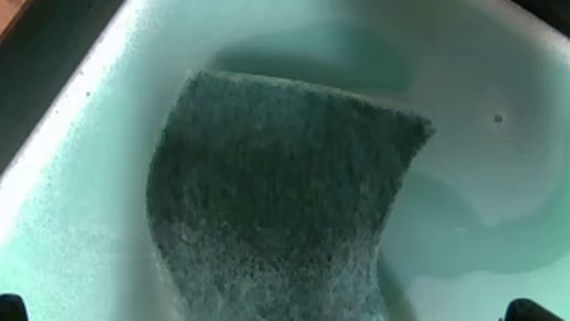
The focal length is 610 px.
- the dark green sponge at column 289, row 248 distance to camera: 14 cm
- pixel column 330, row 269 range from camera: 14 cm
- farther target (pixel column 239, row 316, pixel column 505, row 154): pixel column 505, row 154
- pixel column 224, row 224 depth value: 14 cm
